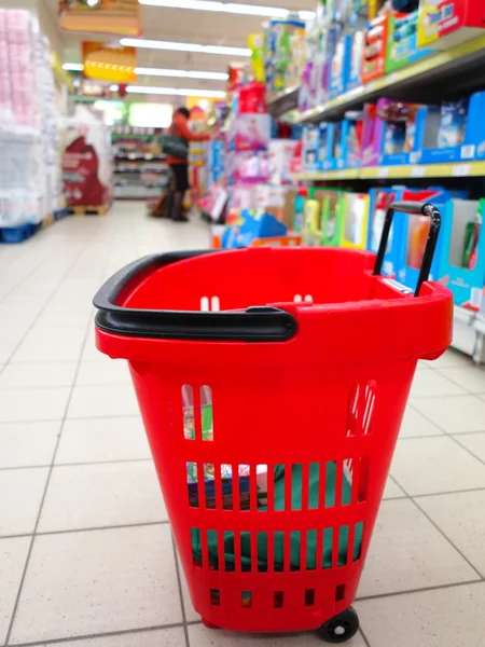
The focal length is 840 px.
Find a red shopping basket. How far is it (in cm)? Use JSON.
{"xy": [273, 413], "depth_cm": 107.4}
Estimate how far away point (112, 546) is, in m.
1.368
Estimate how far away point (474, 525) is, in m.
1.431
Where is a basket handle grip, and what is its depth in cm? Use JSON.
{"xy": [429, 243], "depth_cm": 114.2}
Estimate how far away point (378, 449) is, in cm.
111.6
